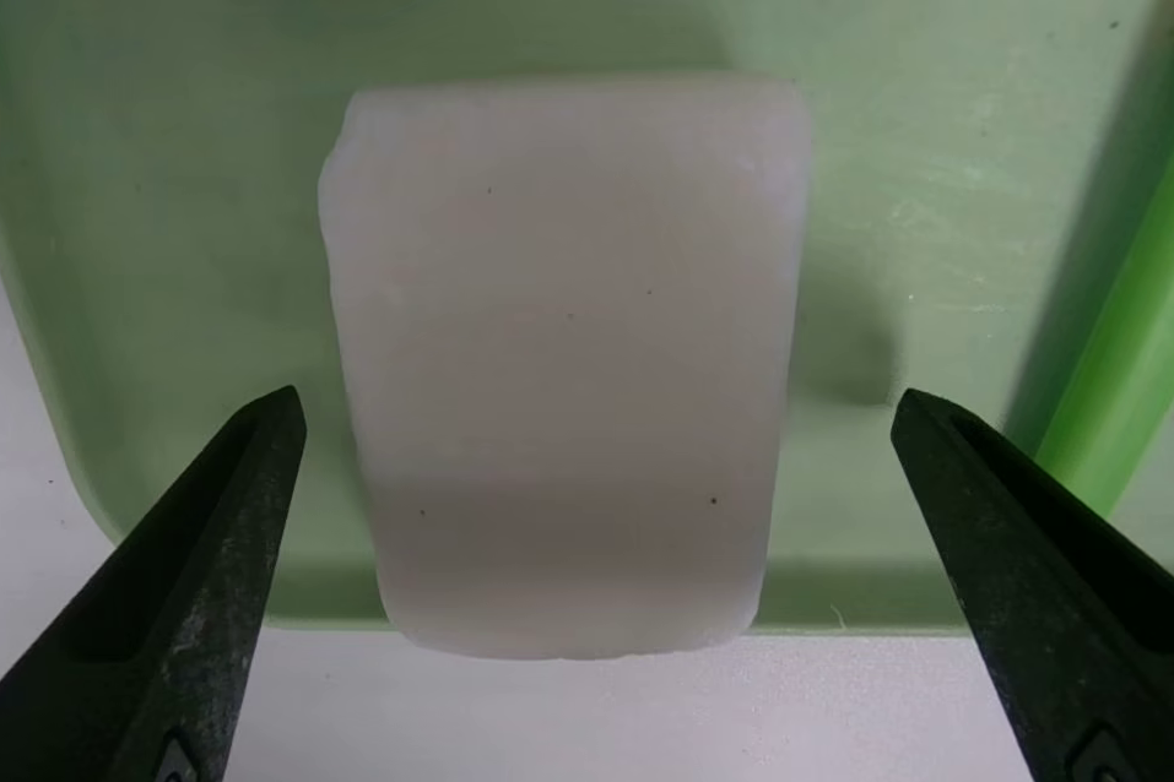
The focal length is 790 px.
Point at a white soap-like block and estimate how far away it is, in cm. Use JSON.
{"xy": [562, 357], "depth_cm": 10.2}
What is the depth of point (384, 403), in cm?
10.7
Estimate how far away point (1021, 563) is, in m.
0.088
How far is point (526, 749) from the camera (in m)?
0.180
